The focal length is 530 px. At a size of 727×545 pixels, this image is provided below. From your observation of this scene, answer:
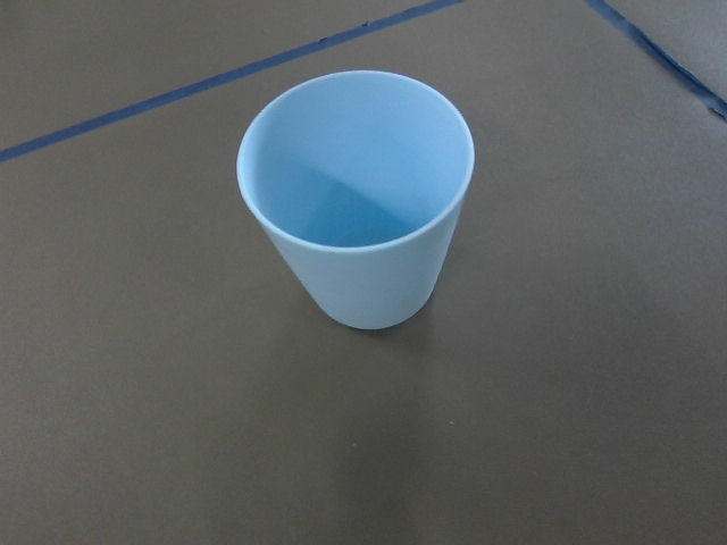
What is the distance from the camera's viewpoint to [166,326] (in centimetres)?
24.2

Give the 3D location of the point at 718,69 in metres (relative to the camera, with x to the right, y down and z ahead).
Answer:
(0.197, -0.114, 0.291)

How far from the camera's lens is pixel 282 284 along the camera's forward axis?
248 mm

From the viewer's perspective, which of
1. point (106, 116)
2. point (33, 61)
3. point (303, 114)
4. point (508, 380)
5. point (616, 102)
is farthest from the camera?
point (33, 61)

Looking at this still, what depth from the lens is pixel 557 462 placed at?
0.199 metres

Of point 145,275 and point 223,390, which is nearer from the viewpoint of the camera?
point 223,390

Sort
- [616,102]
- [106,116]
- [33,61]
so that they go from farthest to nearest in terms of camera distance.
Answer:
1. [33,61]
2. [106,116]
3. [616,102]

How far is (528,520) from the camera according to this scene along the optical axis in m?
0.191

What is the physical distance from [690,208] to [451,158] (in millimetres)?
139

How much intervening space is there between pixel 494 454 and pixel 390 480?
0.041 m

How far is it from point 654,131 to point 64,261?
12.19 inches

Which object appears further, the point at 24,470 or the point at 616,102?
the point at 616,102

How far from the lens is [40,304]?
254 mm

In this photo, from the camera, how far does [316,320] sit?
0.778 ft

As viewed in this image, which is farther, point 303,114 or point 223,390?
point 223,390

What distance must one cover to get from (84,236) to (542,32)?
0.938ft

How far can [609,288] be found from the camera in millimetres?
232

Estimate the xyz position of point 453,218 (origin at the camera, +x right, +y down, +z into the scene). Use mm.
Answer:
(29, -18, 170)

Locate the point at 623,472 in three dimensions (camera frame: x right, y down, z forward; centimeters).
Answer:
(9.6, 7.3, 19.6)

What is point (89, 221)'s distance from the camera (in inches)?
10.91

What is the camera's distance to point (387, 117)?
197 millimetres

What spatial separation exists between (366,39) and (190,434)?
0.825 ft

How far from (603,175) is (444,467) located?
0.163m
